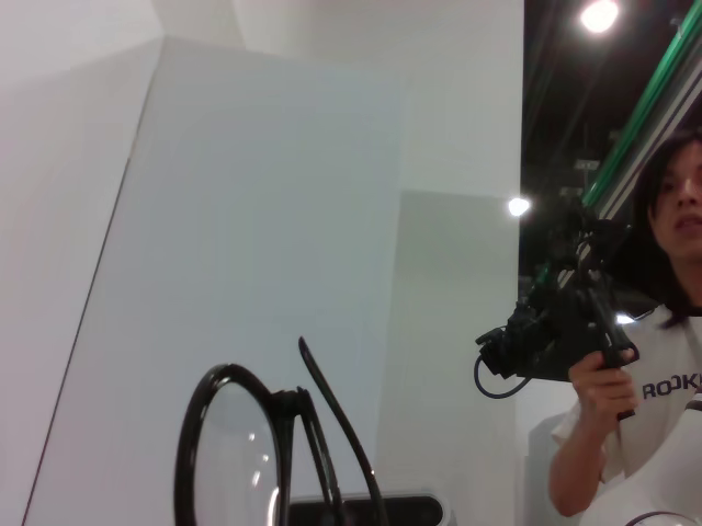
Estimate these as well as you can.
Query: How far is the person at x=648, y=382 away from the point at x=555, y=174?
Result: 3.43 m
Query: So how far away from us is the person at x=648, y=382 in this picture?
Result: 1.11 m
Query: depth from camera for the point at x=332, y=265
Result: 0.89 m
Query: Looking at this photo, what's the depth of the point at x=641, y=49?
Result: 3.32 m
Query: Work out how far the point at x=210, y=349 is from the camera's viewpoint.
Result: 0.83 m
Query: Find the depth of the point at x=348, y=50.
Result: 2.13 m
